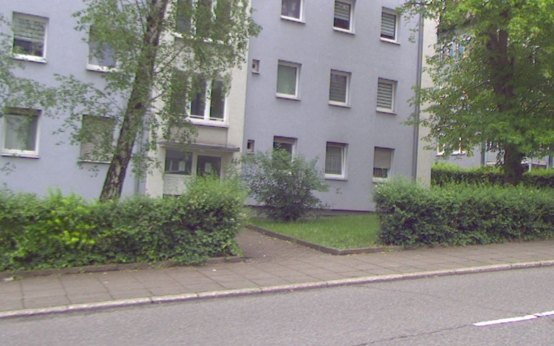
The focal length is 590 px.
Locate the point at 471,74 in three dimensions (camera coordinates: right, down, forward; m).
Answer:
(5.83, -2.82, 17.04)

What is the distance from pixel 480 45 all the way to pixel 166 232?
1063 centimetres

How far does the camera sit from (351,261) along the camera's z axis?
34.5ft

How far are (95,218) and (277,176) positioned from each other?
8.56 m

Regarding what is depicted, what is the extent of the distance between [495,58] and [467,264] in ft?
25.4

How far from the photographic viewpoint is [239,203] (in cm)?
1124

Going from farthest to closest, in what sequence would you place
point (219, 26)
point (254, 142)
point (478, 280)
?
point (254, 142)
point (219, 26)
point (478, 280)

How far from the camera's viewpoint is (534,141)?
14.9 m

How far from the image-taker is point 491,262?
10.4 m

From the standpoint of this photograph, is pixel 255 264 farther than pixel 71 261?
Yes

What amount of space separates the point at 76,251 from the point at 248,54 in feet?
41.4

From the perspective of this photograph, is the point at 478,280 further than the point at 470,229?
No

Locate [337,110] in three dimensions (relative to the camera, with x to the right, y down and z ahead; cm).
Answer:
(234, -232, 2240)

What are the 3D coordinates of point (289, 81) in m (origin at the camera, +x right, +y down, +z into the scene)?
(0.50, -3.32, 22.20)

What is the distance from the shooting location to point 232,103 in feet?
67.1

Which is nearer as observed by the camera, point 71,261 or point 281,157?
point 71,261

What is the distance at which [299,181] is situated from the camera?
706 inches

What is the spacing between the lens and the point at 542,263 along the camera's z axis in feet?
35.3

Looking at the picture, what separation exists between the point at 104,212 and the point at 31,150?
9.65m

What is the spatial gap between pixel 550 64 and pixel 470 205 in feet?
19.5

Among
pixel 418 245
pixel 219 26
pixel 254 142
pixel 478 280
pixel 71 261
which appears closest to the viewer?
pixel 478 280

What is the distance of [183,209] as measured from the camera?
33.6 feet

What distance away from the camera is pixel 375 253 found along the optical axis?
37.3 feet
